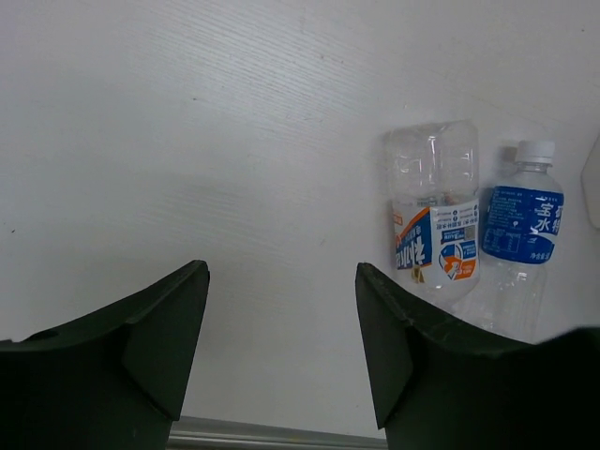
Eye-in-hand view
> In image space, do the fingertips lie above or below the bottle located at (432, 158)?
Below
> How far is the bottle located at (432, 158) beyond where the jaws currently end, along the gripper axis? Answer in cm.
19.3 cm
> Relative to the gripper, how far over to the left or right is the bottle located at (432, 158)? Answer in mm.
Right: 137 mm
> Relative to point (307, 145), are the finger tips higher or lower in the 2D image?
Lower
